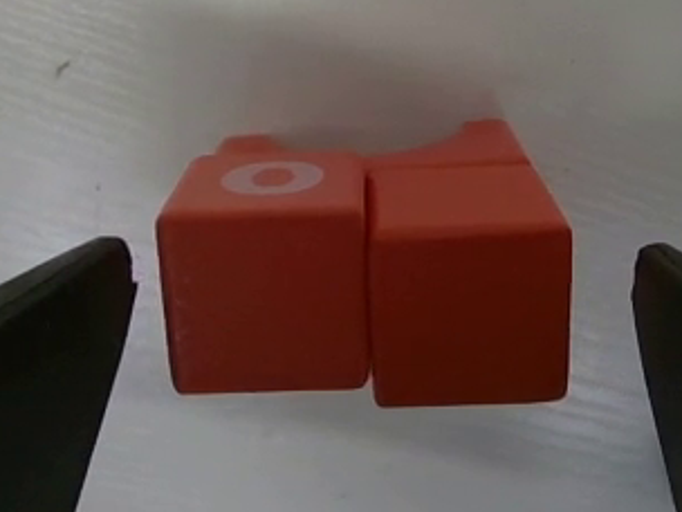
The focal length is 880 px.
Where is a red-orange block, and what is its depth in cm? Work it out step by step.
Position in the image: (261, 223)
Opposite edges: (161, 268), (365, 262)
Size in the image = √((365 - 161)² + (268 - 262)²) = 204 px
Actual size ≈ 3.0 cm
Distance = focal length · actual size / size in the image = 880 · 3.0 / 204 = 12.9 cm
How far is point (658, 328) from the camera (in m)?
0.13
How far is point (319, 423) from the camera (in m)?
0.20
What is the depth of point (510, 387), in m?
0.13
